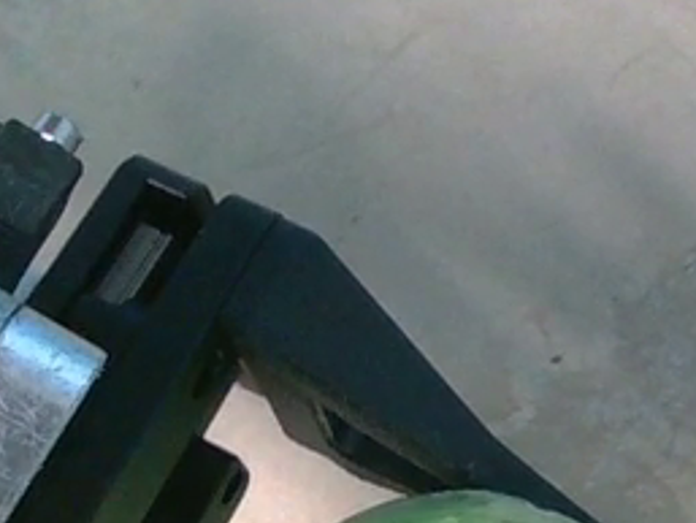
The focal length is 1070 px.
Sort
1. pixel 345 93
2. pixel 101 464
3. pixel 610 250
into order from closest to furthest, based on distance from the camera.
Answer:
pixel 101 464, pixel 610 250, pixel 345 93

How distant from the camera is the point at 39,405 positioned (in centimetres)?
10.0

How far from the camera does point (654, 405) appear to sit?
0.32 m

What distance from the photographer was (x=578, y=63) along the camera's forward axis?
366mm

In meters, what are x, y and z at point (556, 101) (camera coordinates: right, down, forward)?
(0.072, -0.055, 0.362)

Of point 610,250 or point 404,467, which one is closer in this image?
point 404,467

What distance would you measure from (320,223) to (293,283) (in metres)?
0.19

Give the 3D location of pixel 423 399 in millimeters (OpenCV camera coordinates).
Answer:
(12, 21, 161)

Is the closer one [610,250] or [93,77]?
[610,250]

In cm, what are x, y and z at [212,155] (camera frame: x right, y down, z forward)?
(-4.5, -3.6, 37.0)

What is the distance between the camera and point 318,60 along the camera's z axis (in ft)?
1.24

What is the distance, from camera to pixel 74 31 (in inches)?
15.59

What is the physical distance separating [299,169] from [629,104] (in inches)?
4.52

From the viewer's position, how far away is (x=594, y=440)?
0.32 metres

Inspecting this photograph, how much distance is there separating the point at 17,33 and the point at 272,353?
275 mm

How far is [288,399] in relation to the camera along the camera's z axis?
180mm

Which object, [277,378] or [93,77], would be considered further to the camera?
[93,77]

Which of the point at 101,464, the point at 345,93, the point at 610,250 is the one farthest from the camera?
the point at 345,93

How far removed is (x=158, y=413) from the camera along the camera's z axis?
0.16 metres

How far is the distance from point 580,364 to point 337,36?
0.479 feet

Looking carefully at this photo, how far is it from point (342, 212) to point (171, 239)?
18.1 cm

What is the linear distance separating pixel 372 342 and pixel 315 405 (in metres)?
0.02

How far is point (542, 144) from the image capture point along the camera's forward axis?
35.7 centimetres
